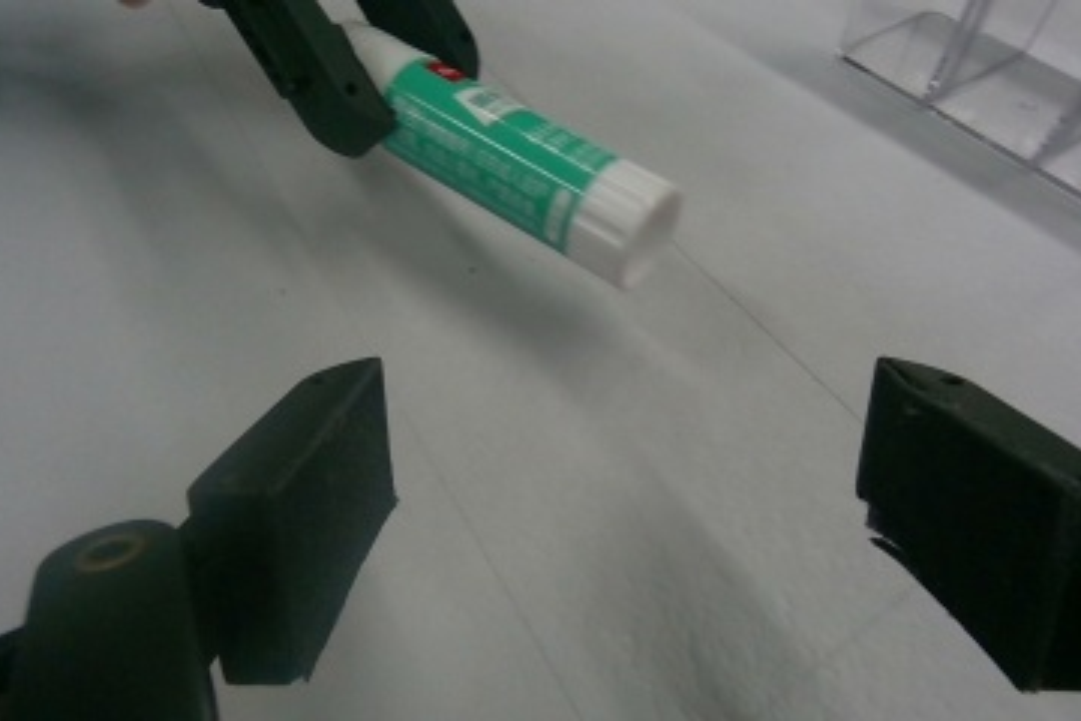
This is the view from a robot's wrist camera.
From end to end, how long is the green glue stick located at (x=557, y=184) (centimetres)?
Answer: Looks like 7.3 centimetres.
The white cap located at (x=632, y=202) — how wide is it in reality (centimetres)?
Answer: It measures about 2.1 centimetres.
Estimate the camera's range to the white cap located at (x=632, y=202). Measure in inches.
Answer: It's roughly 5.3 inches from the lens.
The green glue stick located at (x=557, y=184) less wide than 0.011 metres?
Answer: no
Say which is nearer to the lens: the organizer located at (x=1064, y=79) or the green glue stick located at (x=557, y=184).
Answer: Going with the green glue stick.
